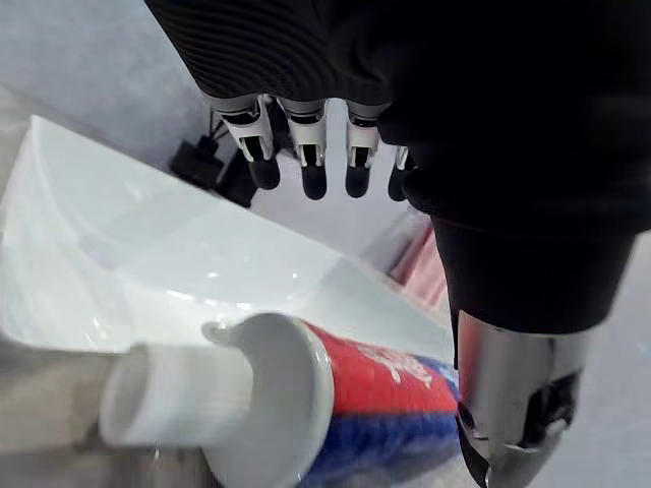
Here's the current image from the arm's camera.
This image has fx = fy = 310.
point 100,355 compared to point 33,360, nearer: point 33,360
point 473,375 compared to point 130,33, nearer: point 473,375
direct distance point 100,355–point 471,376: 4.3 inches
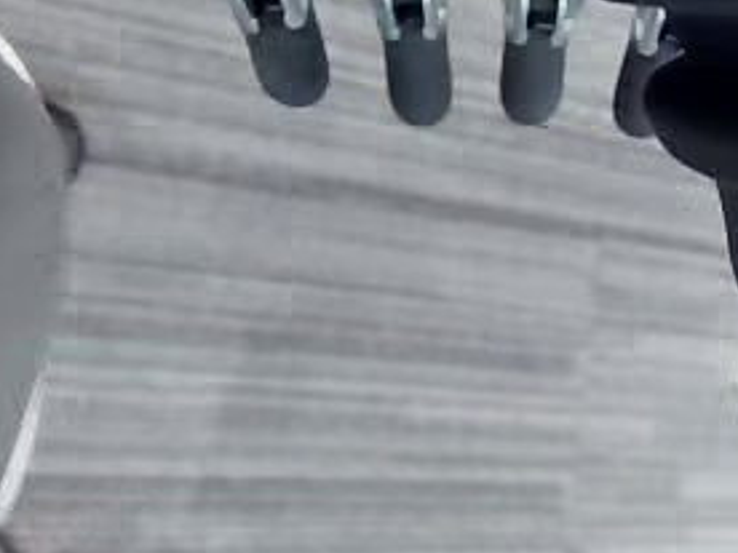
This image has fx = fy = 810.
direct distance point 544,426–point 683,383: 6.4 inches
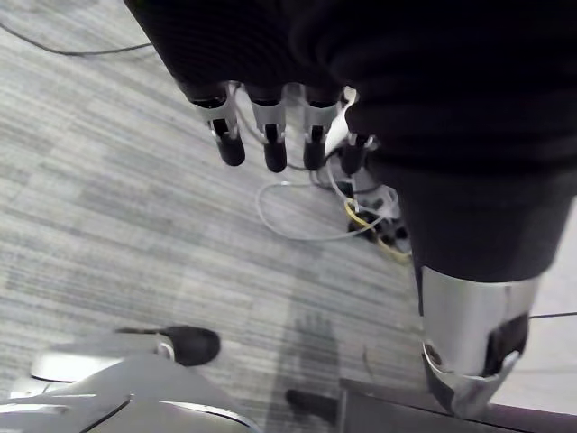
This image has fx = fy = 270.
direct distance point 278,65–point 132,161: 26.8 inches
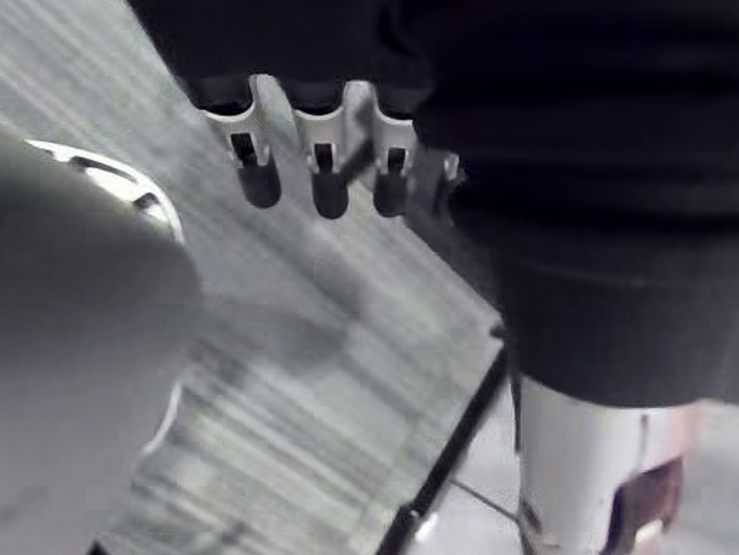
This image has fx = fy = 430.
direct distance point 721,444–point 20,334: 23.7 inches
